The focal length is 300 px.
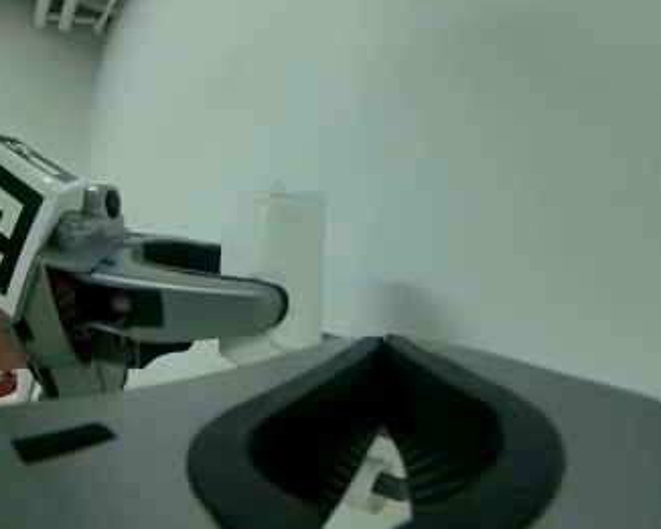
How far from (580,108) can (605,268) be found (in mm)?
109

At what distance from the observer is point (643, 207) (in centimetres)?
12.8

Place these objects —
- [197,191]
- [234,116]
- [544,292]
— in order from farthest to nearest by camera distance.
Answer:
[197,191], [234,116], [544,292]

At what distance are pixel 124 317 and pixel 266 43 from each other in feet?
1.231

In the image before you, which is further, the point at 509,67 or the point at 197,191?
the point at 197,191

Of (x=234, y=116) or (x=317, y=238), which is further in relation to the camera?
(x=234, y=116)

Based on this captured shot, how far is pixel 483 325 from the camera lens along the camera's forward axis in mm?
212

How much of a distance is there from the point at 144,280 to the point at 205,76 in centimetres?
47.5

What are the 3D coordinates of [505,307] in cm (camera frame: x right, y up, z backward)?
(12.2, -3.5, -19.9)

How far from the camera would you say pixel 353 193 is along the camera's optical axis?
274 millimetres

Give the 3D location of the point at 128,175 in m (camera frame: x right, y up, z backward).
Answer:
(-0.575, 0.219, -0.781)

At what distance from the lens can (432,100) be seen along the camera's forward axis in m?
0.210

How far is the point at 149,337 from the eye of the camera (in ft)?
0.490

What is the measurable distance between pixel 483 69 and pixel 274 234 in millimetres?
192

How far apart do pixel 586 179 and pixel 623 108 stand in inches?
2.15

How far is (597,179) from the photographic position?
0.145 meters

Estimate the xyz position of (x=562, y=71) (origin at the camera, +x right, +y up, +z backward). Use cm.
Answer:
(15.7, 12.4, -14.2)

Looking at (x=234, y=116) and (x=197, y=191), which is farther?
(x=197, y=191)

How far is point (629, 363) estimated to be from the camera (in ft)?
0.484

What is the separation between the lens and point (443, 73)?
200mm

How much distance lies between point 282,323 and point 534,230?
0.171 meters

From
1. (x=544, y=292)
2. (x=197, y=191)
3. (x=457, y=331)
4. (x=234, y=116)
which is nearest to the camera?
(x=544, y=292)

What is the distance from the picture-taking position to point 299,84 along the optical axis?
30.8cm
